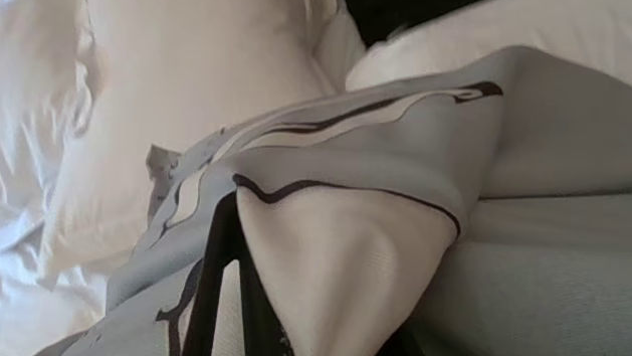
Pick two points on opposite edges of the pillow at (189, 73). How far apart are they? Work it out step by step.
Real size ≈ 31.3 cm
Endpoints: (96, 68), (326, 81)
Size in pixels = √((326 − 96)² + (81 − 68)²) = 230 px
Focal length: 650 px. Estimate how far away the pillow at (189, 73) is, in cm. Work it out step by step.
Distance = focal length × real size ÷ size in pixels = 650 × 31.3 ÷ 230 = 88.5 cm
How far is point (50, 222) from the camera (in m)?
0.884
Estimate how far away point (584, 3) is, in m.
0.652
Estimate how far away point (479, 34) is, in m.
0.691
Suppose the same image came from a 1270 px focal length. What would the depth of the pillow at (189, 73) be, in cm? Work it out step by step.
Distance = focal length × real size ÷ size in pixels = 1270 × 31.3 ÷ 230 = 172.8 cm
